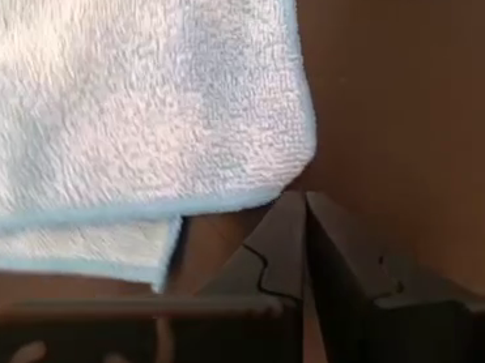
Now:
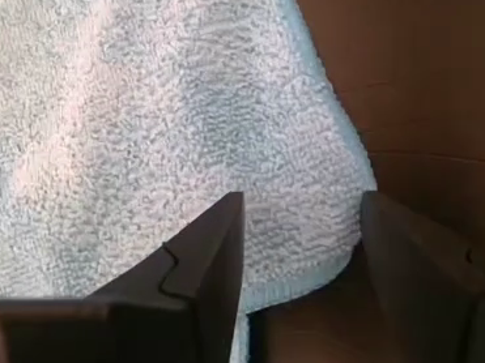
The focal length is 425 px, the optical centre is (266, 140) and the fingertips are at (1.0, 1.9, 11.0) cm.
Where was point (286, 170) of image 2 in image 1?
[249, 113]
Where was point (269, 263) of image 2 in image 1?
[216, 179]
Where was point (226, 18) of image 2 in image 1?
out of view
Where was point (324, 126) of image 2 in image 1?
[289, 87]
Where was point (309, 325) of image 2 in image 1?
[218, 231]
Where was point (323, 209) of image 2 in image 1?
[269, 149]
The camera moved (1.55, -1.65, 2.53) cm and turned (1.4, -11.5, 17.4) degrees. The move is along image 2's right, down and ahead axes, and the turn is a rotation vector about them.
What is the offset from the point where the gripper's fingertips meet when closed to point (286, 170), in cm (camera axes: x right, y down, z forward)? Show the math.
Same point in image 1: (249, 113)
Lens distortion: small
Corrected for the turn = (249, 113) rotated by (-1.4, 11.5, -17.4) degrees = (328, 116)
Parallax in y = 116 - 170 = -54 px
Pixels from centre = 116 - 140 = -24 px
Depth = (focal length * move down - pixels from centre * move ahead) / parallax = (425 * (-1.65) - (-24) * 2.53) / (-54) = (-701.25 - (-60.72)) / (-54) = -640.53 / (-54) = 11.9 cm
Right of the camera = (x - centre x) * depth / focal length = (286 - 266) * 11.9 / 425 = 0.6 cm
Down from the camera = (y - centre y) * depth / focal length = (170 - 140) * 11.9 / 425 = 0.8 cm
From the fingertips = (right, down, depth) - fingertips = (0.6, 0.8, 11.9) - (1.0, 1.9, 11.0) = (-0.4, -1.1, 0.9) cm
Between the fingers? maybe
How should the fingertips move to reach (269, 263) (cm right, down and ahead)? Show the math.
Same point in image 1: (216, 179)
Lens distortion: small
Corrected for the turn = (216, 179) rotated by (-1.4, 11.5, -17.4) degrees = (316, 190)
Parallax in y = 190 - 263 = -73 px
Pixels from centre = 190 - 140 = 50 px
Depth = (focal length * move down - pixels from centre * move ahead) / parallax = (425 * (-1.65) - 50 * 2.53) / (-73) = (-701.25 - 126.5) / (-73) = -827.75 / (-73) = 11.3 cm
Right of the camera = (x - centre x) * depth / focal length = (269 - 266) * 11.3 / 425 = 0.1 cm
Down from the camera = (y - centre y) * depth / focal length = (263 - 140) * 11.3 / 425 = 3.3 cm
From the fingertips = (right, down, depth) - fingertips = (0.1, 3.3, 11.3) - (1.0, 1.9, 11.0) = (-0.9, 1.4, 0.3) cm
Between the fingers? maybe
